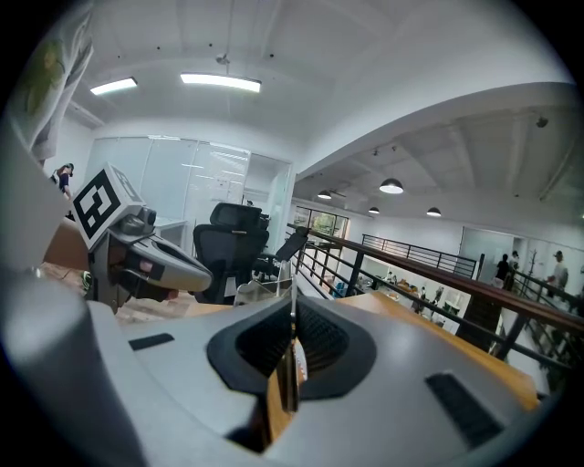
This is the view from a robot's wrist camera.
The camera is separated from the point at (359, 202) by 600.7cm.
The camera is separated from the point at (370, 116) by 108.4cm.
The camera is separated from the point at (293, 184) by 293.5cm.
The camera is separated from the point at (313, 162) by 229.3cm.
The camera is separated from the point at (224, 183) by 248.7cm.
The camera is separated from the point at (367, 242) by 678.7cm.
